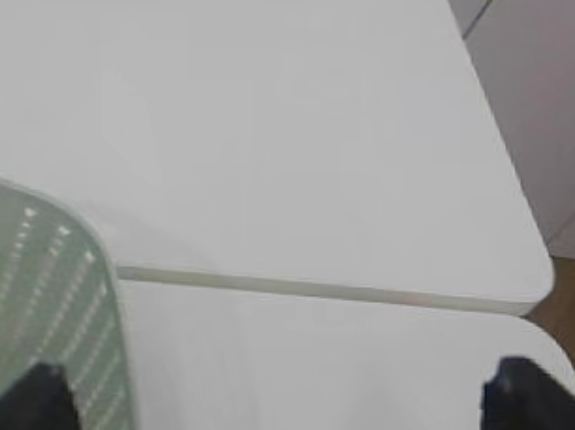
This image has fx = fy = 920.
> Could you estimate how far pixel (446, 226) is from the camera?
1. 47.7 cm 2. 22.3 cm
1
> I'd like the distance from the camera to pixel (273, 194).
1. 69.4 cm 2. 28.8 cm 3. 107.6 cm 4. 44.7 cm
4
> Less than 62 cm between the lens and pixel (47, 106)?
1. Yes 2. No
1
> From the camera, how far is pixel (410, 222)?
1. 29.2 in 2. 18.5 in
2
